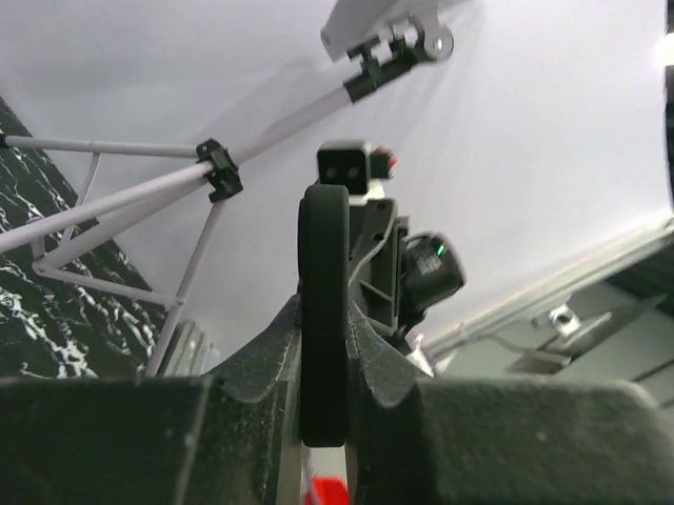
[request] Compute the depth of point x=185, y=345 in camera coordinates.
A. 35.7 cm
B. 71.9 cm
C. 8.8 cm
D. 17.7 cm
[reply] B
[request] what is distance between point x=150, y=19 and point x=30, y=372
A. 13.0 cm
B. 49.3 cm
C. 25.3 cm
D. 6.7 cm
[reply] B
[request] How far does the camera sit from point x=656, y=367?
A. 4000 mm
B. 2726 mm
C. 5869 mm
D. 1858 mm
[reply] B
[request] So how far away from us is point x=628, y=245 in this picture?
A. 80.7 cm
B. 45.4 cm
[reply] A
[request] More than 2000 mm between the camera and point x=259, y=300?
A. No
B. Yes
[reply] A
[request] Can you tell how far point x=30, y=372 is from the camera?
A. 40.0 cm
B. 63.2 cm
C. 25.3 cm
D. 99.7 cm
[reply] A
